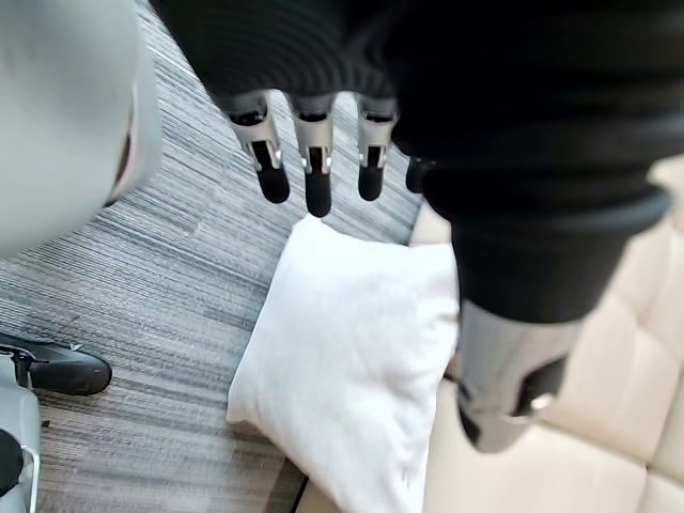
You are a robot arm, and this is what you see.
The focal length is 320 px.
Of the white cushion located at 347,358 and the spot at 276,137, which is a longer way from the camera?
white cushion located at 347,358
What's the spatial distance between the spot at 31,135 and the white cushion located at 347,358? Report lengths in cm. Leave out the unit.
34.9
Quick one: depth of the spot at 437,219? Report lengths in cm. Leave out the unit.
64.9
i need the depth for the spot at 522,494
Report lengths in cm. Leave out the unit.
40.2
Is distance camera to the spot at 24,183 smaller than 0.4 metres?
Yep.
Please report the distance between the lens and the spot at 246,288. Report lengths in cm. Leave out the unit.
59.6
